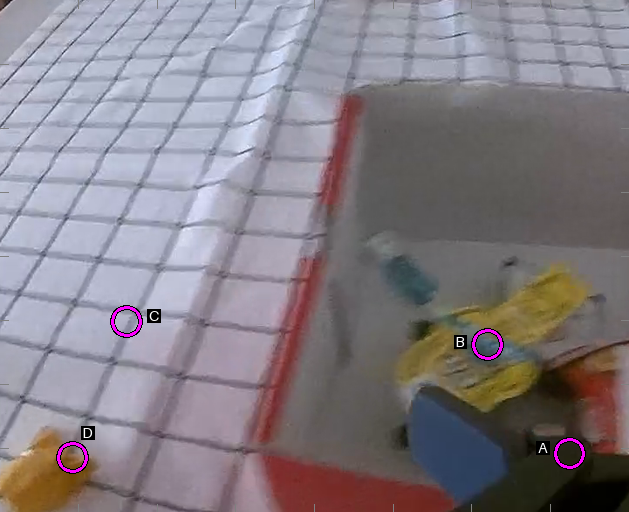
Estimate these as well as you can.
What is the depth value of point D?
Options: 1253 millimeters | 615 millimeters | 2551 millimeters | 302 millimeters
302 millimeters
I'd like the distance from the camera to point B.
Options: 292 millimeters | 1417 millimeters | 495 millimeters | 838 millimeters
292 millimeters
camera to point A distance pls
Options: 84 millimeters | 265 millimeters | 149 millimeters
84 millimeters
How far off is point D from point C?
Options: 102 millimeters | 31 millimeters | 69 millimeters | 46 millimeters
102 millimeters
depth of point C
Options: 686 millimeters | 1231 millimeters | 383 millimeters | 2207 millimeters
383 millimeters
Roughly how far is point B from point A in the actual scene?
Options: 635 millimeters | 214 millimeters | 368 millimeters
214 millimeters
